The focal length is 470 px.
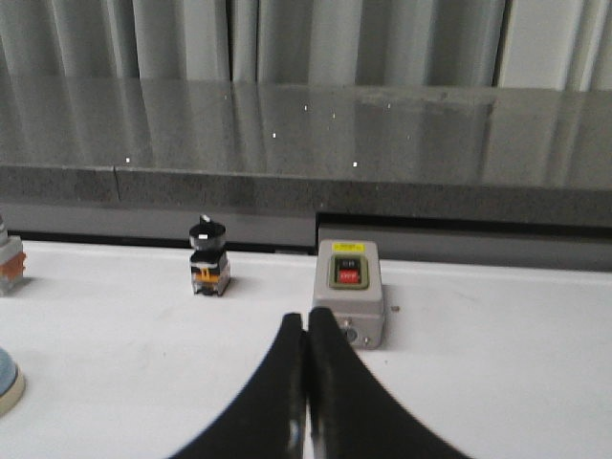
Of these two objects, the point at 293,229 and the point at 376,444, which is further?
the point at 293,229

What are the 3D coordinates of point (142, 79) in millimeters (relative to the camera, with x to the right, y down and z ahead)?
(-366, -317, 1084)

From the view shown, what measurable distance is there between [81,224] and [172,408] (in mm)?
309

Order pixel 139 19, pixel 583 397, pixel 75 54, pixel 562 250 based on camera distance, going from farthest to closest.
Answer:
pixel 75 54 → pixel 139 19 → pixel 562 250 → pixel 583 397

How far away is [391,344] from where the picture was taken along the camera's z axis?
0.400m

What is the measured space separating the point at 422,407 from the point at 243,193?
0.911ft

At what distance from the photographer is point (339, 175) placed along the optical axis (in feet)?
1.643

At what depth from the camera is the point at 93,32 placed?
1.098 m

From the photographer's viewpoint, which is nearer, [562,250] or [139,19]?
[562,250]

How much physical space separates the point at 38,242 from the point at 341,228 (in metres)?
0.361

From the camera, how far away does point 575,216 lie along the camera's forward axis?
1.555 ft

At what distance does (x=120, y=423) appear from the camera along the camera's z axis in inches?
12.85

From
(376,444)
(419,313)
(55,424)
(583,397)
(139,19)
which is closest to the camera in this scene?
(376,444)

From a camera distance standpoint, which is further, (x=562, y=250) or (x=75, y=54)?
(x=75, y=54)

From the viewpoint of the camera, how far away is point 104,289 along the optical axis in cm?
47.5

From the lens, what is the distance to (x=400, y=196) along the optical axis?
48.7 cm

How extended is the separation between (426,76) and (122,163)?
74.6 centimetres

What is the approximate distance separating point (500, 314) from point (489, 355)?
6.5 cm

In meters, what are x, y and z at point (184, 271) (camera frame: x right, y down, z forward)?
(-0.128, 0.057, 0.506)

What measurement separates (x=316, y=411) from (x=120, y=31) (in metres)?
1.151

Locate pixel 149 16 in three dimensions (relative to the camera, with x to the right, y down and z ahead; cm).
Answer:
(-33.6, -44.2, 104.1)

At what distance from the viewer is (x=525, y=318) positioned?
433mm

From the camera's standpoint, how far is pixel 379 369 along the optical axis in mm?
374
